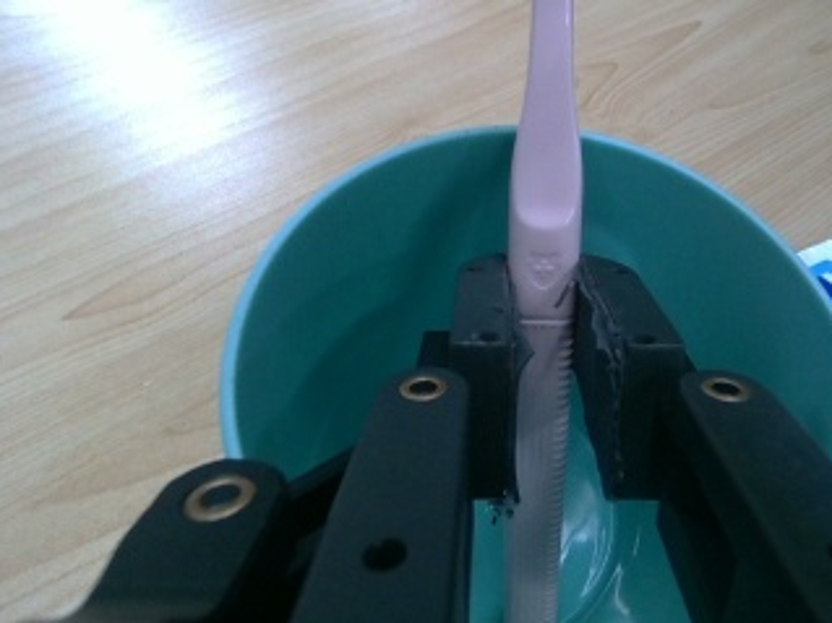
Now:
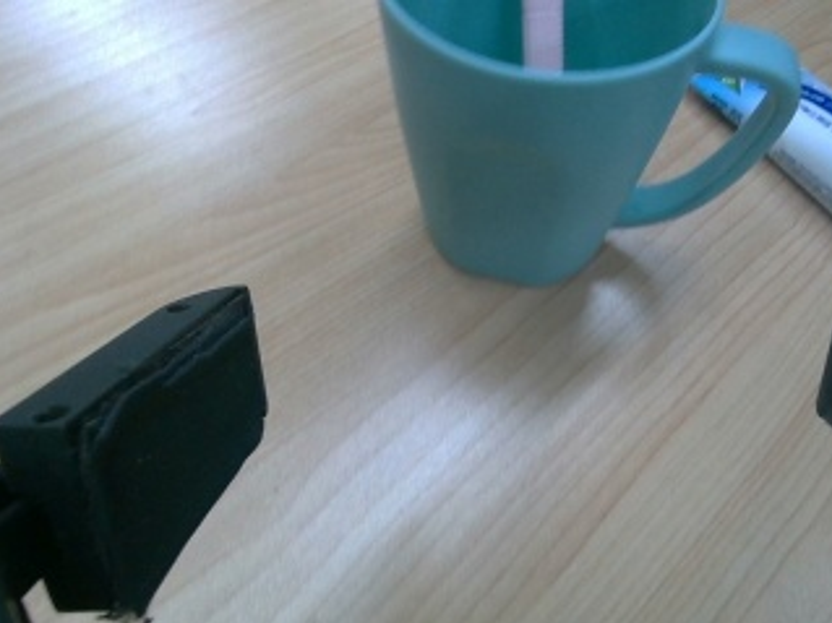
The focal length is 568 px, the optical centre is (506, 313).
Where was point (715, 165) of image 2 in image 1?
hidden
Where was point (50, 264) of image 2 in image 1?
out of view
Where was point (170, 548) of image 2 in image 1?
on the gripper
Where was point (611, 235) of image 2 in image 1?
hidden
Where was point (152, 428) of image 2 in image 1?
on the gripper
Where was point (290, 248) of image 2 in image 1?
hidden
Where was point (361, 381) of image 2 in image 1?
out of view
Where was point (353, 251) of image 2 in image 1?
hidden
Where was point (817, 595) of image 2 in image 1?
out of view
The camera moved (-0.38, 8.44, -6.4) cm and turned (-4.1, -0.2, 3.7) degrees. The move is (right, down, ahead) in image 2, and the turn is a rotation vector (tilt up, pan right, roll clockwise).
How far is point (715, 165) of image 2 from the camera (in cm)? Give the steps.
Same point in image 1: hidden, so can't triangulate
Depth by eye ≈ 18.0 cm
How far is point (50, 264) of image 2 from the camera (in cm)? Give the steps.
Same point in image 1: out of view, so can't triangulate
Depth by eye ≈ 20.3 cm
